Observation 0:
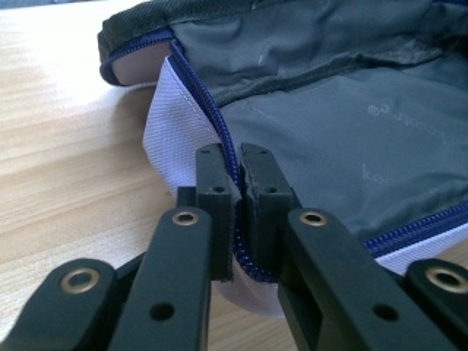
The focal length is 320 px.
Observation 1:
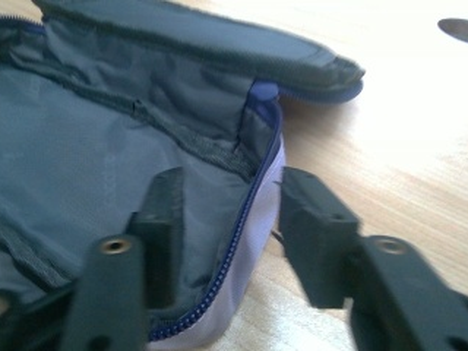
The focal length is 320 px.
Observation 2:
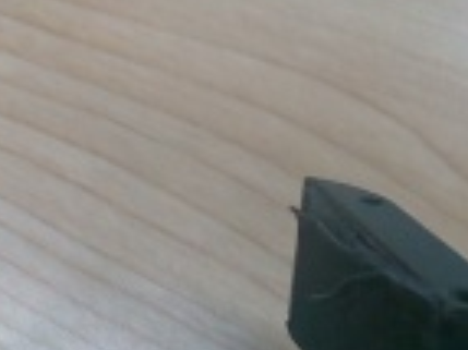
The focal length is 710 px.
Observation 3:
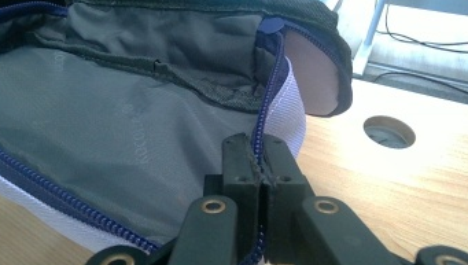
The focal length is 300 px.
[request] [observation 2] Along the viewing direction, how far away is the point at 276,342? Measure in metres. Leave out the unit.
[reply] 0.122
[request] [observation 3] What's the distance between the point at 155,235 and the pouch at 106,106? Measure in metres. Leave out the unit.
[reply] 0.092
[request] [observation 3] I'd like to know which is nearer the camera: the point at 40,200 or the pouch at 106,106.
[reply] point at 40,200
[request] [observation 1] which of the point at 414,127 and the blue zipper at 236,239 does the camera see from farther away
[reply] point at 414,127
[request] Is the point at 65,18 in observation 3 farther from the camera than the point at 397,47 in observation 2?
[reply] Yes
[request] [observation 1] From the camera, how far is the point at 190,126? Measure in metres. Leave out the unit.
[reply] 0.172
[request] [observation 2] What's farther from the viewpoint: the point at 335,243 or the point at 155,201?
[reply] point at 155,201
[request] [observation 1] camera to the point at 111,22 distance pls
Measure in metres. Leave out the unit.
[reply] 0.182
